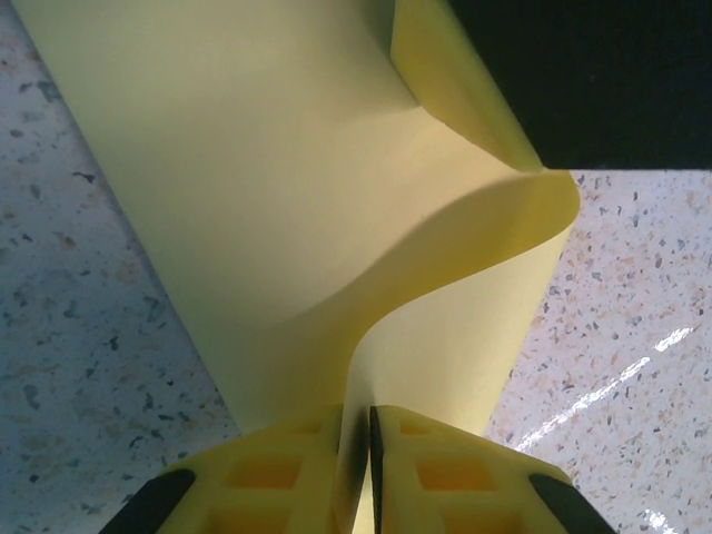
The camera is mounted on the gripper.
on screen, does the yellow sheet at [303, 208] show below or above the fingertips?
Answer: Above
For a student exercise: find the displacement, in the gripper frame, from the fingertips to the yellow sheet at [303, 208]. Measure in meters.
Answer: Left: 0.013 m / up: 0.042 m / forward: 0.019 m
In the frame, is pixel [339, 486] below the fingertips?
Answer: Yes
